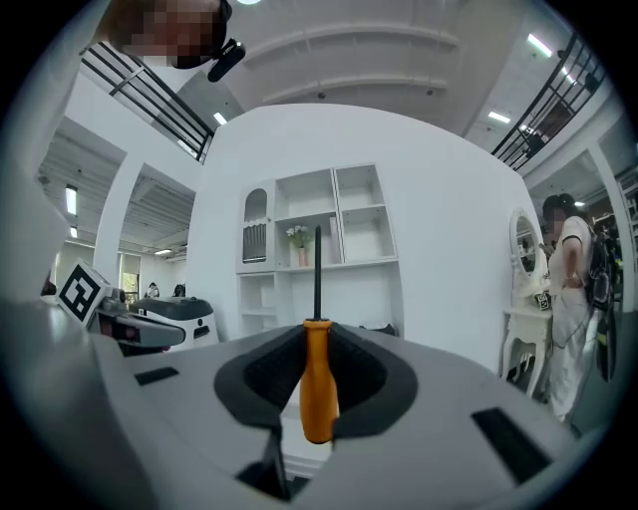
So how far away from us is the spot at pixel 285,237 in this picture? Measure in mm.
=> 1061 millimetres
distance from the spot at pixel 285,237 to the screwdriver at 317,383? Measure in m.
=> 1.014 metres
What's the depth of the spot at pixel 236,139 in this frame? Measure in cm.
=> 152.8 centimetres
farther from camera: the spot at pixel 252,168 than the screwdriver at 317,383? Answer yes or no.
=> yes
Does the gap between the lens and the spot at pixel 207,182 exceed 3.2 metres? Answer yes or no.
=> no
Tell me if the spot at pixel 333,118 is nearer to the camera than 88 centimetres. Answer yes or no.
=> no
